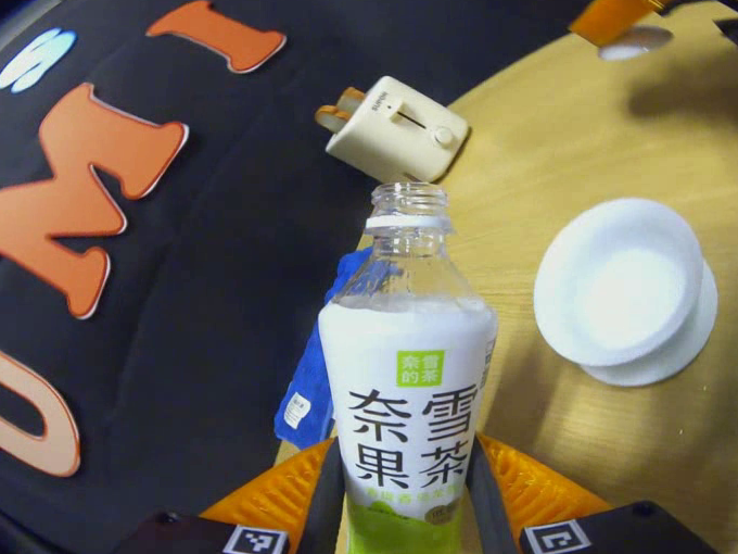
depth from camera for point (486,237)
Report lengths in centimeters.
roughly 34.3 centimeters
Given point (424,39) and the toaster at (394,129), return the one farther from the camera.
point (424,39)
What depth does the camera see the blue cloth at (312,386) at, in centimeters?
roughly 47.5 centimeters
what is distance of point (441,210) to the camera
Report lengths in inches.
roughly 4.2 inches
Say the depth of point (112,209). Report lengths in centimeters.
roughly 42.2 centimeters
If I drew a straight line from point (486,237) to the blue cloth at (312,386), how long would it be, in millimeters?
roughly 333 millimeters
